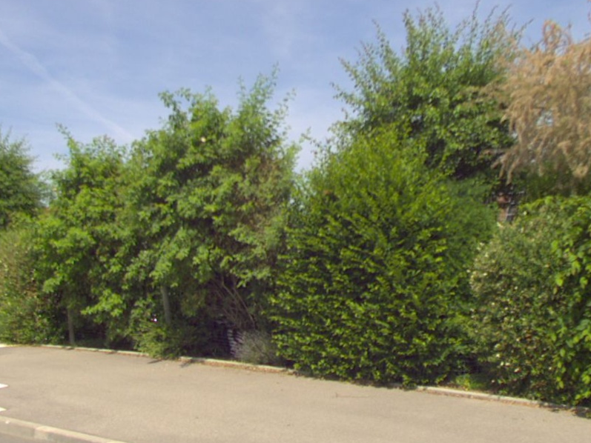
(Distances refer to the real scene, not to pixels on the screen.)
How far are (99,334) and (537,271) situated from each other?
788 cm

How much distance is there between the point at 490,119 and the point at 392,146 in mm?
1420

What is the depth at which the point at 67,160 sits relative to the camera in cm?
1155

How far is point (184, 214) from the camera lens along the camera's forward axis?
9.34m

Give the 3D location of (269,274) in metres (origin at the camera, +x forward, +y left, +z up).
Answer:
(8.82, 0.32, -0.62)

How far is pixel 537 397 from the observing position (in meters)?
7.33

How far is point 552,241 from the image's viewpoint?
7122 millimetres

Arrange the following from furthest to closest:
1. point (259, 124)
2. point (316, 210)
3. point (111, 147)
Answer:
point (111, 147) → point (259, 124) → point (316, 210)

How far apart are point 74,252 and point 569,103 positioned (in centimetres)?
712

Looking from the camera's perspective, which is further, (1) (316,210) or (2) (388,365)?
(1) (316,210)

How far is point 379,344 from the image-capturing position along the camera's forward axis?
8.20 metres

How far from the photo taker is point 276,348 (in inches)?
368

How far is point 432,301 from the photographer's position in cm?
796

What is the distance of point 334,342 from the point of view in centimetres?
857

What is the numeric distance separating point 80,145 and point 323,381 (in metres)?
5.92

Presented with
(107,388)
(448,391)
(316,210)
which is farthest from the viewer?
(316,210)

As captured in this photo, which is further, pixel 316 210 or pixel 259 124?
pixel 259 124

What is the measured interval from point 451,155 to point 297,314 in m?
2.80

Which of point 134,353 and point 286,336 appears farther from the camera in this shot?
point 134,353

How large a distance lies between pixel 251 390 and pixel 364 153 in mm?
3654

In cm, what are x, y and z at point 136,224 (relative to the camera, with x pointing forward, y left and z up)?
(1021, 222, -5)

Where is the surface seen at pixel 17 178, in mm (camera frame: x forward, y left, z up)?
(16247, 6211, 939)

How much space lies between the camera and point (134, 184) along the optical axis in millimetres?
10505
